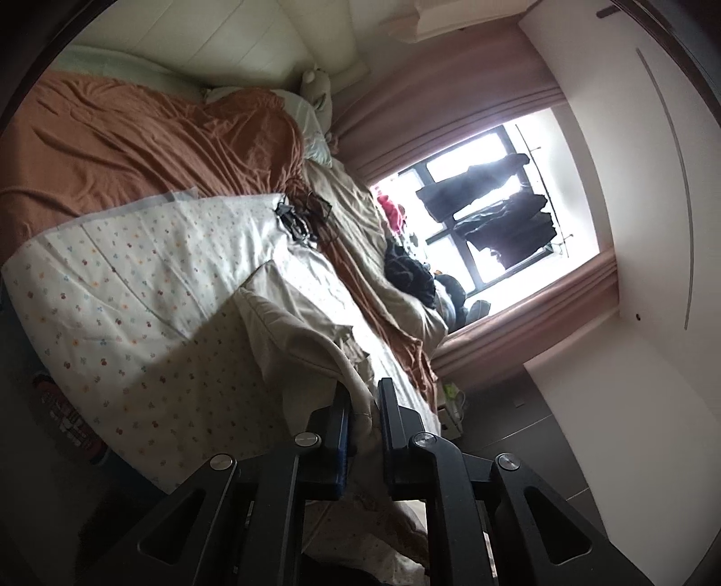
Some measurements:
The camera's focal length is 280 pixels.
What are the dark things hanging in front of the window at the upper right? They look like dark clothes hung up in front of the window.
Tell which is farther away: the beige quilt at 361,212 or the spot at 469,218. spot at 469,218
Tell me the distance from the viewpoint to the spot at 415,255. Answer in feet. 7.2
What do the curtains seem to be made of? Fabric
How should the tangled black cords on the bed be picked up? Gently, without yanking the tangle
